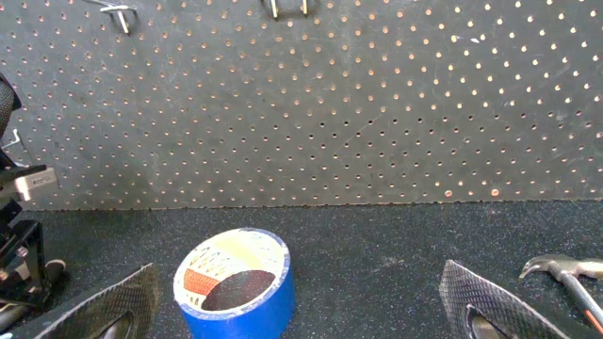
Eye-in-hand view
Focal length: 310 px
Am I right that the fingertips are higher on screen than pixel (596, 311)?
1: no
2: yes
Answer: 2
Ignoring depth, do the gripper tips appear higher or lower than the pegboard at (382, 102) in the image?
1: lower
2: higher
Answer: 1
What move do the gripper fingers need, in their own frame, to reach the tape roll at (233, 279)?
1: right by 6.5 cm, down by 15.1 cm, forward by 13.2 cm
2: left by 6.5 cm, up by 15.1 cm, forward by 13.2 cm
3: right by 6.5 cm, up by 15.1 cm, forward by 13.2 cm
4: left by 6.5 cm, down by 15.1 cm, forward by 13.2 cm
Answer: 4
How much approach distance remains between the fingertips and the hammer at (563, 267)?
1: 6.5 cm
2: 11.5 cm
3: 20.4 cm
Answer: 2
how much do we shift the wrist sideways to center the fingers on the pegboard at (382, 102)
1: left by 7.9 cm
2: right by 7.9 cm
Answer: 2
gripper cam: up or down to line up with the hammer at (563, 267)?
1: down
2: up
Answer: 1
